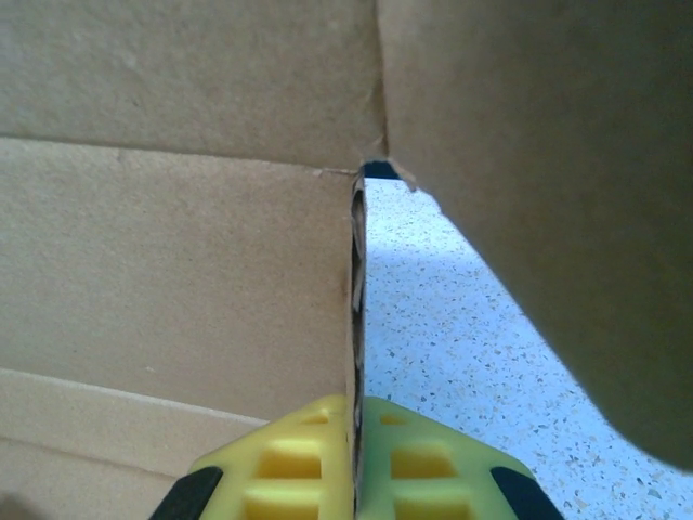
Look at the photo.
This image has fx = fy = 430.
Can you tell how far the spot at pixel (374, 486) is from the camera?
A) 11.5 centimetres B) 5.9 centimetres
B
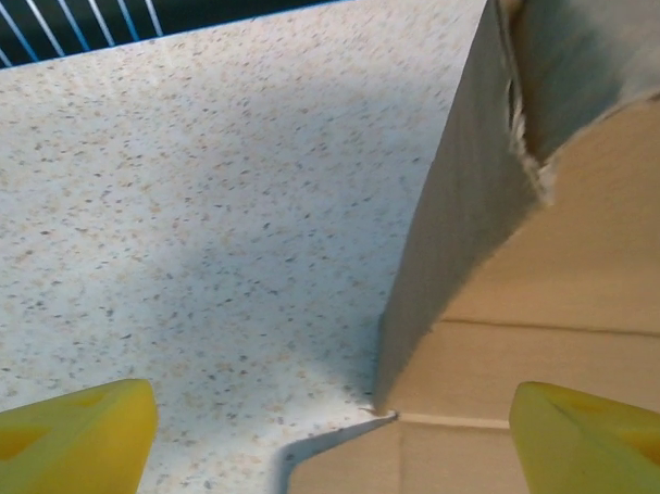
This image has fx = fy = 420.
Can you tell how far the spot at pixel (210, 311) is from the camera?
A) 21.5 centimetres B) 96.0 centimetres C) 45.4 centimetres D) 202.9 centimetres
A
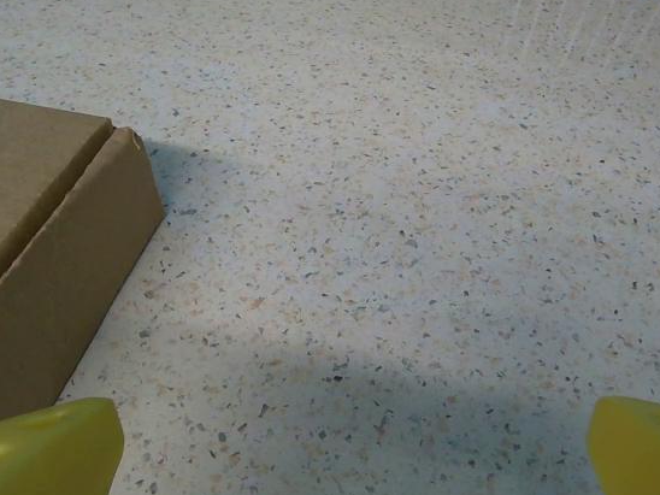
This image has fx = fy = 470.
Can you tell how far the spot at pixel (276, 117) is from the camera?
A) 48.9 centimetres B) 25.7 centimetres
B
